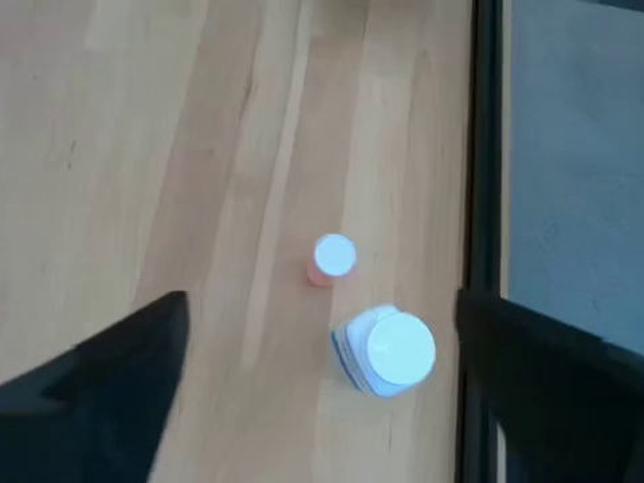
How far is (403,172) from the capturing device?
365 mm

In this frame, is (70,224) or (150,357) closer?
(150,357)

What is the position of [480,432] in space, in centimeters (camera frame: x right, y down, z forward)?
(10.7, 13.0, 30.5)

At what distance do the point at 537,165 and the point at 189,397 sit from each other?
137.3 cm

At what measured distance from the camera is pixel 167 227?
32.1cm

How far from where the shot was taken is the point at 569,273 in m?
1.30

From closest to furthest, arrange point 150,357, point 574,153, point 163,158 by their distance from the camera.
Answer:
point 150,357 < point 163,158 < point 574,153

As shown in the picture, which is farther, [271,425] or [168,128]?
[168,128]

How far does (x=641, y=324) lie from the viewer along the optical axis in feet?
4.25

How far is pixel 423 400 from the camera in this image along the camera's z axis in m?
0.32

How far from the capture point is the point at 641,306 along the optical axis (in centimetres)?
131.1

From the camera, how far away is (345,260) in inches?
10.71

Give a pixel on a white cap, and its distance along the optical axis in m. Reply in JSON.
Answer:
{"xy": [332, 258], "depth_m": 0.271}

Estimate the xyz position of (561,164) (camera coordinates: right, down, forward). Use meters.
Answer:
(0.738, -0.239, 1.409)

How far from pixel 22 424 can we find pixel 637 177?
1.74 metres

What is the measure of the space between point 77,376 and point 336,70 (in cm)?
36.5

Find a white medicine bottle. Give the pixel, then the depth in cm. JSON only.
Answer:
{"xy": [384, 352], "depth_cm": 24.0}

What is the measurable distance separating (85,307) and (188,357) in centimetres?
8.1

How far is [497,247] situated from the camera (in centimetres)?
34.4
